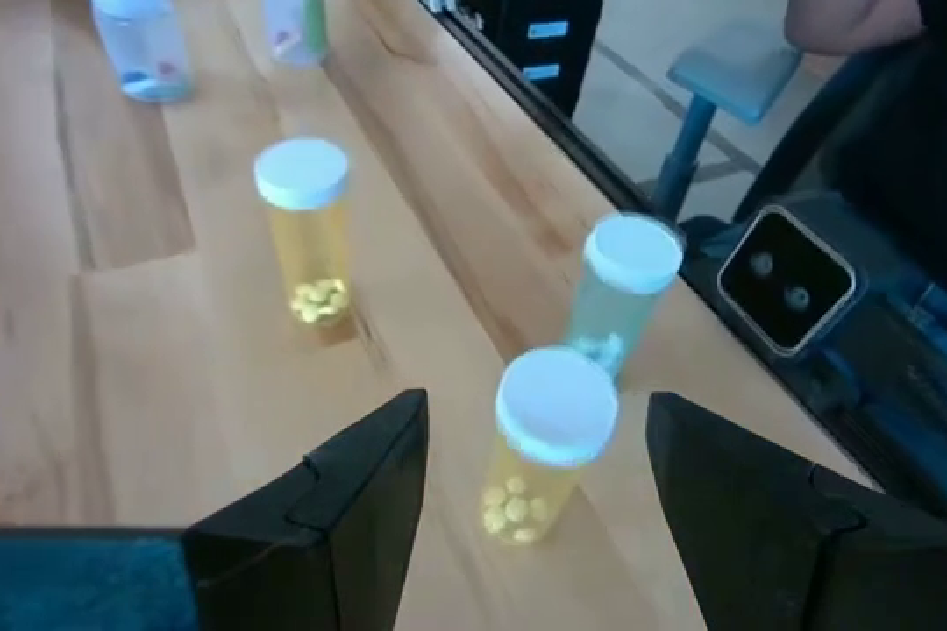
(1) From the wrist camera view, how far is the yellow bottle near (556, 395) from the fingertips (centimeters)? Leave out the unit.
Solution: 1.7
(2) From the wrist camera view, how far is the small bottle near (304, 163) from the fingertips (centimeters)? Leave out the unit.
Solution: 11.0
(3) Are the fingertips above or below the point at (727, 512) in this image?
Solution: above
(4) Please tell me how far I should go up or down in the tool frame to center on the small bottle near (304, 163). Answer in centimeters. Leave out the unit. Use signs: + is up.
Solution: 4.2
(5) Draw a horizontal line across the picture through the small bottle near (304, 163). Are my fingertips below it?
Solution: yes
